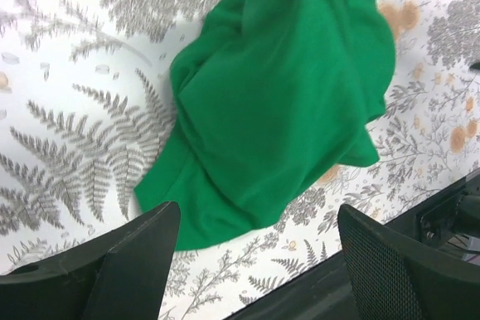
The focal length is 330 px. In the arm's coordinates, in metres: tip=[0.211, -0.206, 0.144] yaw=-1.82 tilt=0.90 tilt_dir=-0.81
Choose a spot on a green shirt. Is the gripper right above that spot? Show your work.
Green shirt: at (280, 83)
Where the gripper would land: (173, 175)
Error right in the picture ≈ 0.019 m
Error up in the picture ≈ 0.059 m
Picture right, in the arm's axes = (cos(yaw), sin(yaw)) = (cos(-1.82), sin(-1.82)) = (-0.247, -0.969)
Picture up, in the arm's axes = (-sin(yaw), cos(yaw)) = (0.969, -0.247)
Move = error right * picture right + error up * picture up = 0.019 * (-0.247, -0.969) + 0.059 * (0.969, -0.247) = (0.052, -0.033) m
Goal = tip + move = (0.211, -0.206) + (0.052, -0.033) = (0.263, -0.239) m
Distance to move = sqrt(0.052^2 + (-0.033)^2) = 0.062 m
Lined up (within 0.02 m)? 0.062 >= 0.02, so no
